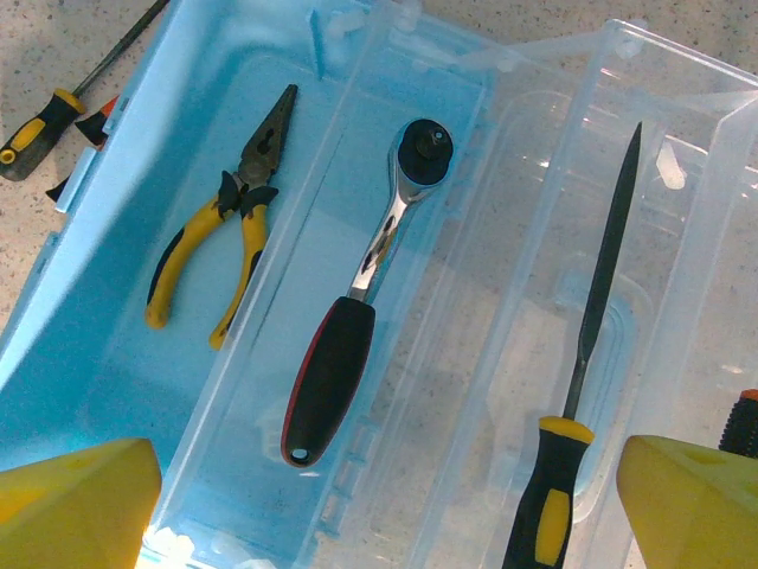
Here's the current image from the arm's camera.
- In the image, to move the ratchet seen at (361, 326) to the pliers seen at (252, 232), is the direction down or up?
- Up.
- Are the jaws located right of the pliers seen at (252, 232) in this frame?
- Yes.
